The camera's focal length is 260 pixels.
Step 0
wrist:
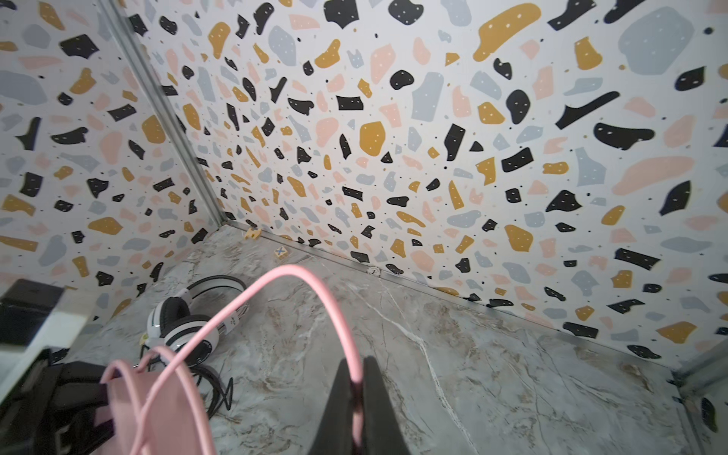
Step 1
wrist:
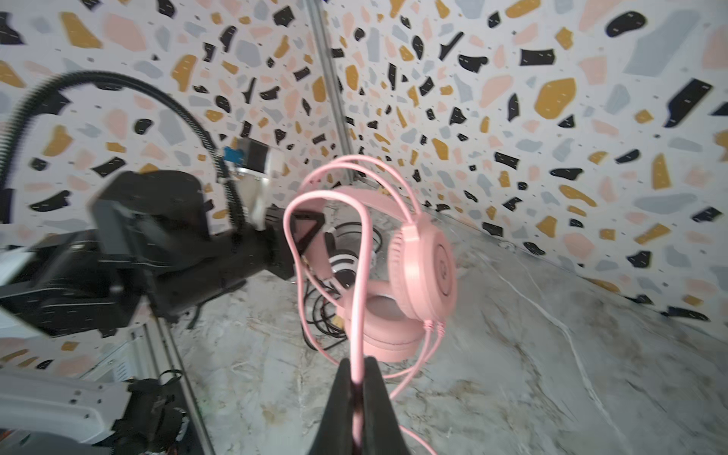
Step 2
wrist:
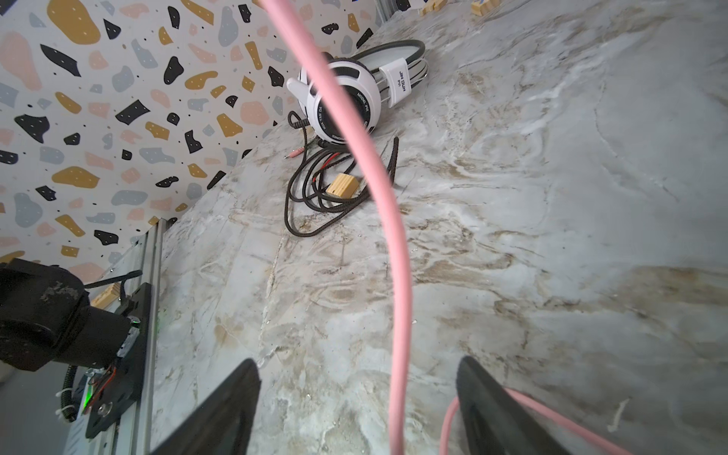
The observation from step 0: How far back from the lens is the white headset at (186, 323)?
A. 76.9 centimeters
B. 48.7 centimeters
B

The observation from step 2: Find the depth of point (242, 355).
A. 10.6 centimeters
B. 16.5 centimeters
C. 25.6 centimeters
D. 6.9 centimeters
C

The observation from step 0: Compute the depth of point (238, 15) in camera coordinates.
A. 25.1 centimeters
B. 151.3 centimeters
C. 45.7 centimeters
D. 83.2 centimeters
C

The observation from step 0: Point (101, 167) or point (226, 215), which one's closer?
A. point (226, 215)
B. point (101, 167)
B

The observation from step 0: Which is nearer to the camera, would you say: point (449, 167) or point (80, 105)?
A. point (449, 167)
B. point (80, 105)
A

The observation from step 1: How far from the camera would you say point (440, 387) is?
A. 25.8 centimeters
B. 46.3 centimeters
B

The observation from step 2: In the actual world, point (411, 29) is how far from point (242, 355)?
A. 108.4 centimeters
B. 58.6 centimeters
B

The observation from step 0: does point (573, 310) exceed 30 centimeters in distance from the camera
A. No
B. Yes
B

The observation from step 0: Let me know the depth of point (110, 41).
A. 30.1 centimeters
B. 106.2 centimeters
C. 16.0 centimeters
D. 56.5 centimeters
D

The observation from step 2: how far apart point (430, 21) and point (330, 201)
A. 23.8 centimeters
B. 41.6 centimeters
B

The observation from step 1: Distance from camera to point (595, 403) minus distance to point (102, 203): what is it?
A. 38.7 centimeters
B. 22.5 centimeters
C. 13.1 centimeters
B

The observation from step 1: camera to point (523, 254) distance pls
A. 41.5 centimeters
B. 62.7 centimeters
B

